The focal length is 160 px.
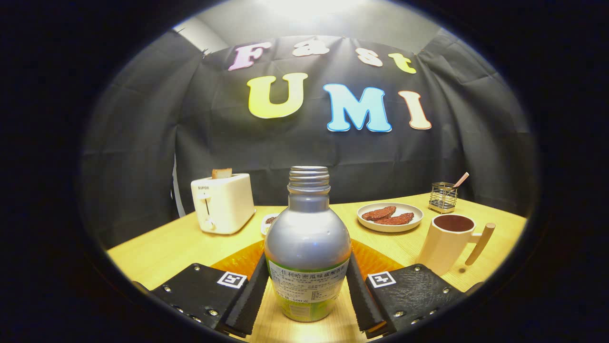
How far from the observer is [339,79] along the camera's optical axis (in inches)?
24.94

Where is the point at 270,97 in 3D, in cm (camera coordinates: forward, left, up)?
(63.0, 18.4, 43.3)

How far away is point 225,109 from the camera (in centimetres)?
62.5

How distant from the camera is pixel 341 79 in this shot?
24.95 inches

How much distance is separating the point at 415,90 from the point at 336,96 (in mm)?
571

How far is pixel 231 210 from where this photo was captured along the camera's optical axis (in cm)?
33.6

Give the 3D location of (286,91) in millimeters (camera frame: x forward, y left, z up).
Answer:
(631, 106, 470)

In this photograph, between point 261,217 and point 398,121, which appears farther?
point 398,121

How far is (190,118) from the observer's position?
619 millimetres

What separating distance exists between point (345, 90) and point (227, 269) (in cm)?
81.4

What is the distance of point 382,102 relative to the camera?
0.64m

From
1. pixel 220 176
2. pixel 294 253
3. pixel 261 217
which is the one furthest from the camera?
pixel 261 217

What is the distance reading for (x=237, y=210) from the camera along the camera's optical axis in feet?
1.17

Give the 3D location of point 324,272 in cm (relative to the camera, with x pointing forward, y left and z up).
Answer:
(8.4, -1.0, -7.1)

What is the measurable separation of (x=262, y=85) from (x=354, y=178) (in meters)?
0.68

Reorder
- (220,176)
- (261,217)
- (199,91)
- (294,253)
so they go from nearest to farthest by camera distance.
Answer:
(294,253) → (220,176) → (261,217) → (199,91)

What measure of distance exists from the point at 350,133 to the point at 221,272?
2.245 ft

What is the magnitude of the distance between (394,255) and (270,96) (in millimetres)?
805

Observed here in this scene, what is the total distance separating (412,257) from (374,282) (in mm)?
223

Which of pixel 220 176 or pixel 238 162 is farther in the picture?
pixel 238 162

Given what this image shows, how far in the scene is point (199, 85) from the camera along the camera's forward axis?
606mm

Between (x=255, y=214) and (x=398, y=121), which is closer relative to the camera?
(x=255, y=214)

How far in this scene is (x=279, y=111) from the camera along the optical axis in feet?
2.07
